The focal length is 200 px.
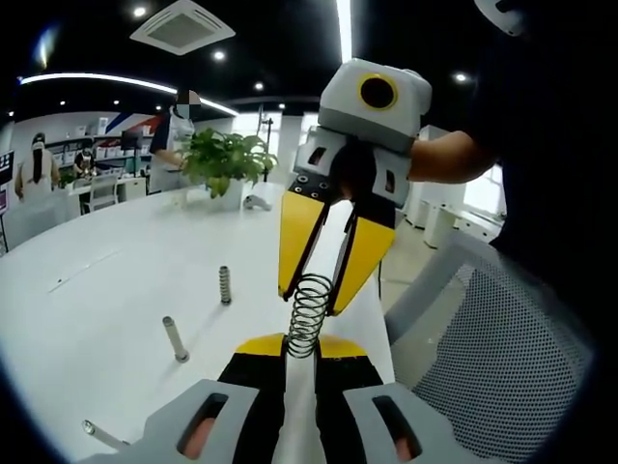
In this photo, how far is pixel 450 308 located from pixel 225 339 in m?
0.278

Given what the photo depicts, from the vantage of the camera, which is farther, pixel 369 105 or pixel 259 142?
pixel 259 142

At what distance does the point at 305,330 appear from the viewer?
0.090 m

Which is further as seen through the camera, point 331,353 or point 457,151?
point 457,151

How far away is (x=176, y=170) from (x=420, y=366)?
153.1 centimetres

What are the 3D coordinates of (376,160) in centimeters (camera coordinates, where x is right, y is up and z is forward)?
(5.0, 5.6, 13.1)

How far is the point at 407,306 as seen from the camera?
10.10 inches

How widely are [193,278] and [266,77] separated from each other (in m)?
4.442

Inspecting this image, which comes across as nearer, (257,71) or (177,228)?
(177,228)

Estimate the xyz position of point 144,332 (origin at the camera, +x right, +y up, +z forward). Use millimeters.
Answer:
(-199, -114, 175)

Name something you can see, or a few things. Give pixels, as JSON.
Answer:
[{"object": "spring", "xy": [310, 312]}]

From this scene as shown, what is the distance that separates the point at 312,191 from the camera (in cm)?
10.4

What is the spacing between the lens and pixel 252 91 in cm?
365.7

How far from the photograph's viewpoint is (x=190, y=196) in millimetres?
971

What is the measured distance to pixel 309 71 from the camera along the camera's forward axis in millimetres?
2845

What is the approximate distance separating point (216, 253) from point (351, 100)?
386 mm

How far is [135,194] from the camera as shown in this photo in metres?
2.092

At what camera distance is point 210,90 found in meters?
3.432
